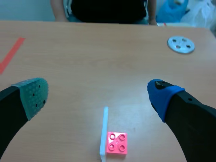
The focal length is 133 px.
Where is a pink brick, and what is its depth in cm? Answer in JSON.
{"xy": [117, 142], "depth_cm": 21.0}
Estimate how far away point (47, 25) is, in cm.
44.4
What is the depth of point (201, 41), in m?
0.416
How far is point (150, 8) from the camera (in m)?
0.619
